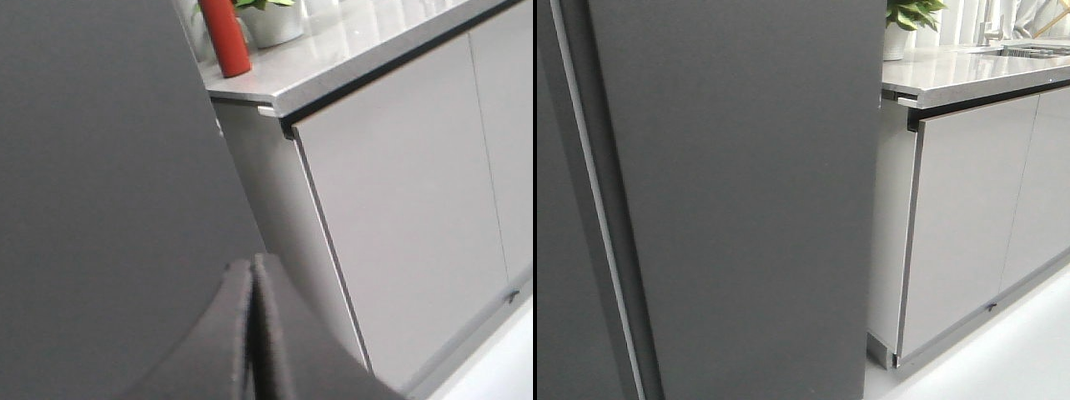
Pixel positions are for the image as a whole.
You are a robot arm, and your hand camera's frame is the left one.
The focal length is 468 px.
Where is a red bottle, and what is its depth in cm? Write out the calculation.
Pixel: (222, 20)
Edge pixels: (206, 24), (235, 15)
Span in the image = √((235 - 206)² + (24 - 15)²) = 30 px
Real span ≈ 7.4 cm
Distance from the camera = focal length · real span / span in the image = 468 · 7.4 / 30 = 115.4 cm
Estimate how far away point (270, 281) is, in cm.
9.8
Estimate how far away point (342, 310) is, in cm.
102.1
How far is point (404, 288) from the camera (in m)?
1.10
